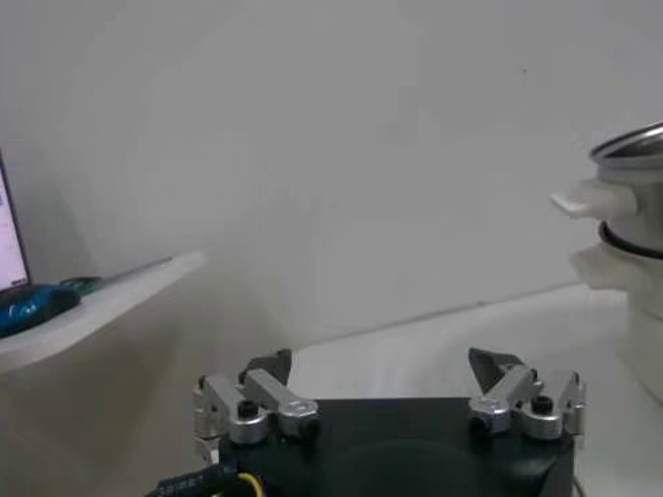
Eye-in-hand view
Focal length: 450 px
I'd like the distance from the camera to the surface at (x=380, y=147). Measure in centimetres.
66 centimetres or so.

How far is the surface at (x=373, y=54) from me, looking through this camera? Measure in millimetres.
It's about 625 millimetres away.

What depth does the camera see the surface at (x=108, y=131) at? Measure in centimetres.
It's about 73 centimetres away.

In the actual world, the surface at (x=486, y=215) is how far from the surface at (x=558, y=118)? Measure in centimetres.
Just about 16 centimetres.

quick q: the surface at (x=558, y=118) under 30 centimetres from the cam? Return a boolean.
False

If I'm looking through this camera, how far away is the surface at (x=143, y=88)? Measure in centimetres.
Somewhere near 70 centimetres.

